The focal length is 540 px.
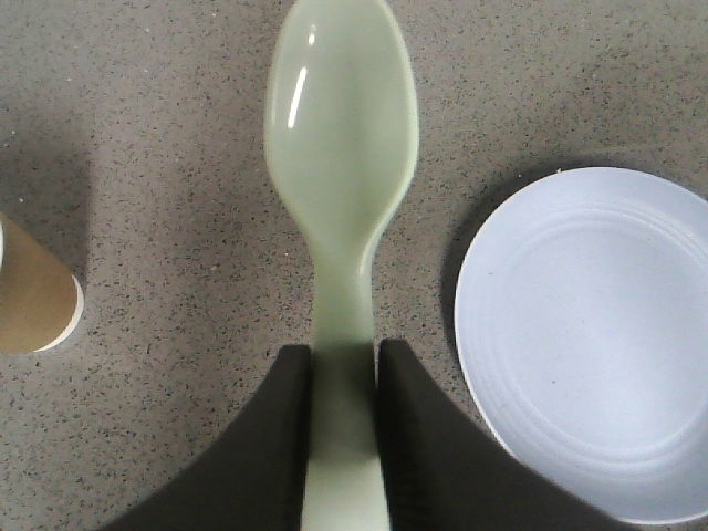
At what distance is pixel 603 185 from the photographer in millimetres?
382

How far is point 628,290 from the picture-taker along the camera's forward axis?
1.222 feet

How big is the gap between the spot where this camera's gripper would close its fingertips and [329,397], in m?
0.014

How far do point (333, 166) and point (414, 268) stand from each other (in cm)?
26.1

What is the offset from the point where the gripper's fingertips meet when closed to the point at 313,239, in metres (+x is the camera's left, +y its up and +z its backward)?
(0.007, 0.031, -0.003)

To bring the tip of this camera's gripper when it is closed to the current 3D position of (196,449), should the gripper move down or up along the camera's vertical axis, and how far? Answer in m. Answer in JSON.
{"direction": "down", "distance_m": 0.097}

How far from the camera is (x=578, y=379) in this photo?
357mm

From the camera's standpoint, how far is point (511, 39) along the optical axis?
1.455ft

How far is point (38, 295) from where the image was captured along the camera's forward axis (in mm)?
291

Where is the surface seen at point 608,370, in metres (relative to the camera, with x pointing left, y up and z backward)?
(-0.174, -0.083, -0.359)

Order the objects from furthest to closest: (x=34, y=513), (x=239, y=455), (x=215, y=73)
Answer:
(x=215, y=73) > (x=34, y=513) > (x=239, y=455)

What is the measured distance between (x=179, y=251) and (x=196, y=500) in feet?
1.067

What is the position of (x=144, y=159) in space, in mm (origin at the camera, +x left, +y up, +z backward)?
(141, 59, -393)

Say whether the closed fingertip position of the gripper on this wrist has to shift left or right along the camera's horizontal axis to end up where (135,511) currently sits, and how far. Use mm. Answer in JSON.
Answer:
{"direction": "left", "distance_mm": 24}

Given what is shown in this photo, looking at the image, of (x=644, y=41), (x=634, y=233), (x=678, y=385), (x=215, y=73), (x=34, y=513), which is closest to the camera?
(x=34, y=513)

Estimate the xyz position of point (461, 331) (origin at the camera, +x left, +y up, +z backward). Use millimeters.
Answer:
(-75, -56, -344)

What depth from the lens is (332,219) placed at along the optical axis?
12.4 cm

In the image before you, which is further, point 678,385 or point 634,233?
point 634,233

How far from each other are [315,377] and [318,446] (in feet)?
0.042

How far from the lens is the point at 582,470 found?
13.29 inches

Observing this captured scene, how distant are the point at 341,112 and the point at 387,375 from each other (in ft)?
0.200

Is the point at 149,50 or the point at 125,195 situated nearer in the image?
the point at 125,195

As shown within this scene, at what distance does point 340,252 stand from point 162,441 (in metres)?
0.271

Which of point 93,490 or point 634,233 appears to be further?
point 634,233

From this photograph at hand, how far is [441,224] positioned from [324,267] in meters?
0.281

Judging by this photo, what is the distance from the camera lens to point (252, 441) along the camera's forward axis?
0.258 feet

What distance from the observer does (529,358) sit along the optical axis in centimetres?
35.8
